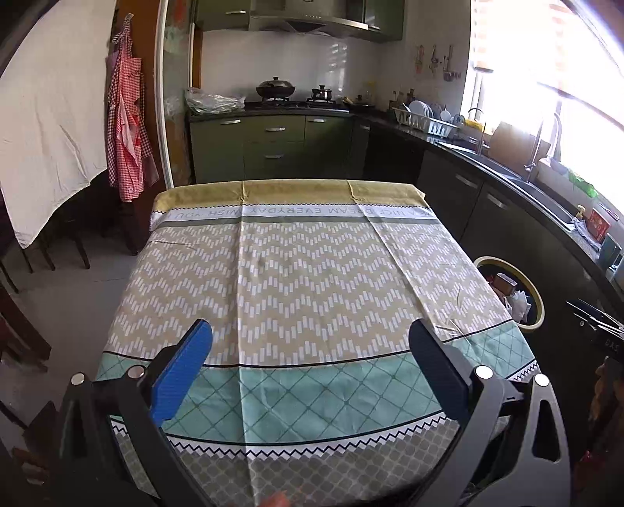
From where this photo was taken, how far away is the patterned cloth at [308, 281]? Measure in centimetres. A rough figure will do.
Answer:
I'd estimate 32 cm.
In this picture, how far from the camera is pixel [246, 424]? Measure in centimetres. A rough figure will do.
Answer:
Its depth is about 17 cm.
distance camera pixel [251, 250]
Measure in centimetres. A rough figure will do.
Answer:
It's roughly 36 cm from the lens.
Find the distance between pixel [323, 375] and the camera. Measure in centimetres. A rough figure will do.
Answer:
About 22 cm from the camera.
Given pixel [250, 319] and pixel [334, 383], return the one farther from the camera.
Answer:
I'd go with pixel [250, 319].
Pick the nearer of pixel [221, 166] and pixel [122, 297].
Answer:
Pixel [122, 297] is the nearer one.
